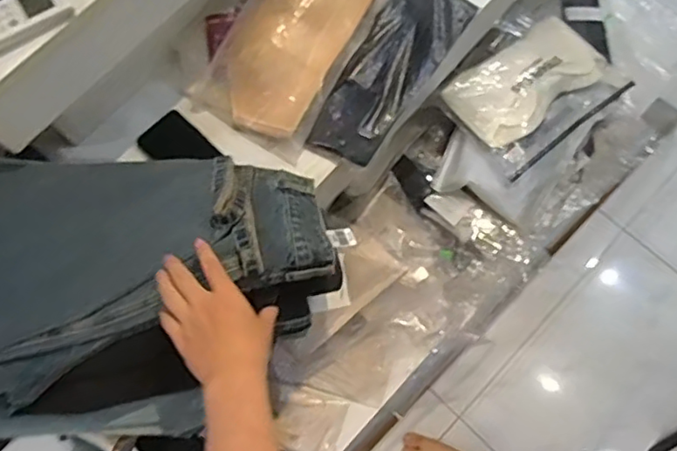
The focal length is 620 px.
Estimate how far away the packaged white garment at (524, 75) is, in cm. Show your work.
Opposite edges: (464, 127), (581, 36)
True size ≈ 26.9 cm
Size in pixels = √((581 - 464)² + (127 - 36)²) = 148 px
Depth = focal length · true size / size in pixels = 620 · 26.9 / 148 = 112.7 cm
